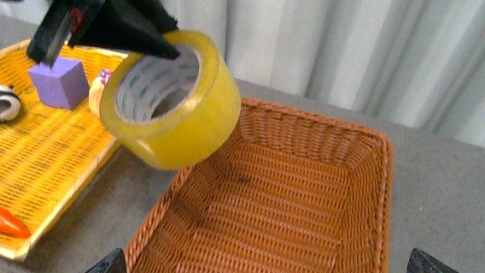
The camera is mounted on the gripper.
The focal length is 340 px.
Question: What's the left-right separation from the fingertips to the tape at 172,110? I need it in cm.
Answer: Should be 5.2 cm left.

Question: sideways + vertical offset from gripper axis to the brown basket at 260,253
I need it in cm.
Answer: The gripper should go 2.3 cm right and 20.0 cm down.

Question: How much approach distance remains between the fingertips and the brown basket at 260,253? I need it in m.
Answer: That'd be 0.223 m.

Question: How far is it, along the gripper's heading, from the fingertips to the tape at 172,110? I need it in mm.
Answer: 166 mm more.

